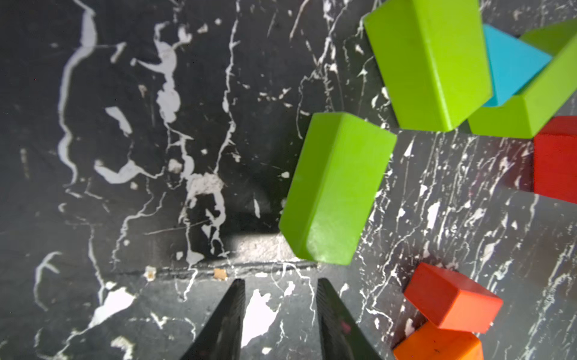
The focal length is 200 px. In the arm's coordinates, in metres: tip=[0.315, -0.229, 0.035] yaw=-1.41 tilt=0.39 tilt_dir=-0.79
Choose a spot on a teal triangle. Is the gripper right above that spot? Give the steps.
Teal triangle: at (517, 61)
Where the gripper would land: (271, 263)
Error right in the image ~ 0.109 m
Error up in the image ~ 0.098 m
Image right, in the arm's axes = (cos(yaw), sin(yaw)) = (cos(-1.41), sin(-1.41)) = (0.160, -0.987)
Image up, in the arm's axes = (-sin(yaw), cos(yaw)) = (0.987, 0.160)
Move = error right * image right + error up * image up = 0.109 * (0.160, -0.987) + 0.098 * (0.987, 0.160) = (0.114, -0.092) m
New position = tip + move = (0.315, -0.229) + (0.114, -0.092) = (0.429, -0.321) m
Length of the move = sqrt(0.114**2 + (-0.092)**2) = 0.146 m
Lined up (within 0.02 m)? 0.146 >= 0.02, so no
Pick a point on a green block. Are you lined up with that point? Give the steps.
Green block: at (347, 149)
Where the gripper would land: (271, 263)
Error right in the image ~ 0.022 m
Error up in the image ~ 0.063 m
Image right, in the arm's axes = (cos(yaw), sin(yaw)) = (cos(-1.41), sin(-1.41)) = (0.160, -0.987)
Image up, in the arm's axes = (-sin(yaw), cos(yaw)) = (0.987, 0.160)
Move = error right * image right + error up * image up = 0.022 * (0.160, -0.987) + 0.063 * (0.987, 0.160) = (0.066, -0.012) m
New position = tip + move = (0.315, -0.229) + (0.066, -0.012) = (0.381, -0.241) m
Length of the move = sqrt(0.066**2 + (-0.012)**2) = 0.067 m
Lined up (within 0.02 m)? 0.067 >= 0.02, so no
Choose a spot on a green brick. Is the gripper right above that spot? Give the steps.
Green brick: at (517, 119)
Where the gripper would land: (271, 263)
Error right in the image ~ 0.128 m
Error up in the image ~ 0.073 m
Image right, in the arm's axes = (cos(yaw), sin(yaw)) = (cos(-1.41), sin(-1.41)) = (0.160, -0.987)
Image up, in the arm's axes = (-sin(yaw), cos(yaw)) = (0.987, 0.160)
Move = error right * image right + error up * image up = 0.128 * (0.160, -0.987) + 0.073 * (0.987, 0.160) = (0.093, -0.115) m
New position = tip + move = (0.315, -0.229) + (0.093, -0.115) = (0.408, -0.344) m
Length of the move = sqrt(0.093**2 + (-0.115)**2) = 0.148 m
Lined up (within 0.02 m)? 0.148 >= 0.02, so no
